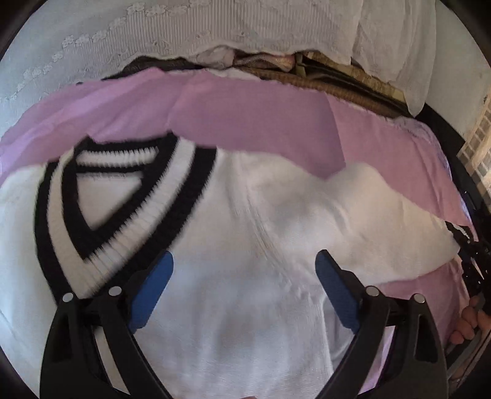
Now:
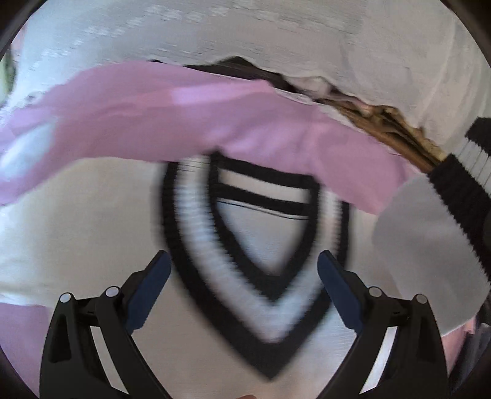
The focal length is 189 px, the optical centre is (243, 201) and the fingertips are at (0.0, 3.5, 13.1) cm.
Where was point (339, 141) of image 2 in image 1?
[221, 95]
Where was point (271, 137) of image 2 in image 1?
[141, 112]
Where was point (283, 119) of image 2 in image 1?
[157, 93]
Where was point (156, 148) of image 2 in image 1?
[50, 155]
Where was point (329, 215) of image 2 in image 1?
[182, 165]
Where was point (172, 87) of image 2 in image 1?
[73, 101]
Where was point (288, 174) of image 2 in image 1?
[147, 139]
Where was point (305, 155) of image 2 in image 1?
[171, 117]
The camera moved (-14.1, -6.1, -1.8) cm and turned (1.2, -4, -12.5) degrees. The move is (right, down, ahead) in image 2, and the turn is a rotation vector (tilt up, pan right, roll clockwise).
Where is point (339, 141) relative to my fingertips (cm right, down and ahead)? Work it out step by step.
Match in image 1: (221, 95)
Lens distortion: too large to triangulate
Estimated depth: about 28.2 cm
Right of the camera: about 16.3 cm
Down from the camera: about -10.2 cm
Offset = (right, down, depth) - fingertips = (16.3, -10.2, 28.2) - (0.0, 3.5, 13.1) = (16.3, -13.7, 15.1) cm
Between the fingers? no
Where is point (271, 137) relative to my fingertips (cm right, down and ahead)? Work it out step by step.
Match in image 1: (141, 112)
Lens distortion: too large to triangulate
Estimated depth: about 25.3 cm
Right of the camera: about 3.8 cm
Down from the camera: about -9.1 cm
Offset = (right, down, depth) - fingertips = (3.8, -9.1, 25.3) - (0.0, 3.5, 13.1) = (3.8, -12.6, 12.2) cm
Between the fingers? no
